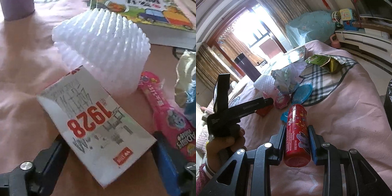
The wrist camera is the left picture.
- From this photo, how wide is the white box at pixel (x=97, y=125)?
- 0.043 meters
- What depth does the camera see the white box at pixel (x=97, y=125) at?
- 0.104 meters
